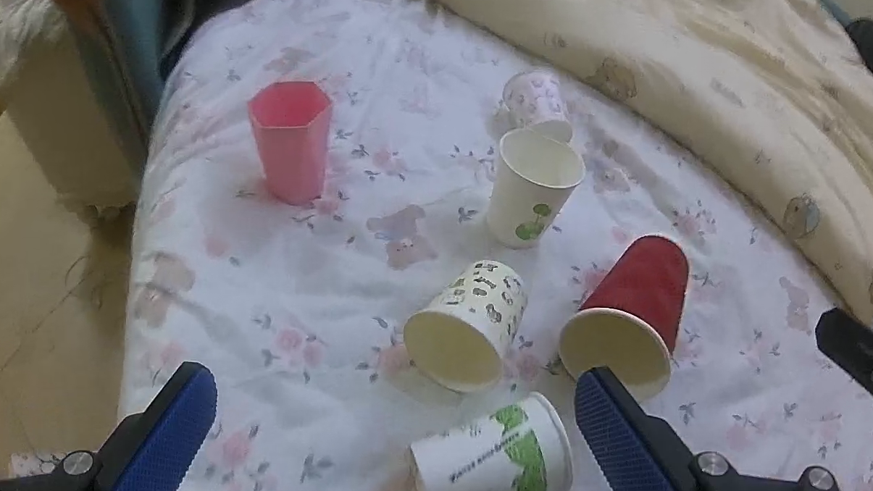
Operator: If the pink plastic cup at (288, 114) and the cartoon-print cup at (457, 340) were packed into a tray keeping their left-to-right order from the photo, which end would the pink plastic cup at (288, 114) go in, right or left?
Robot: left
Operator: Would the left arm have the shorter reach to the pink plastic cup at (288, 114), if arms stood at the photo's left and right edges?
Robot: yes
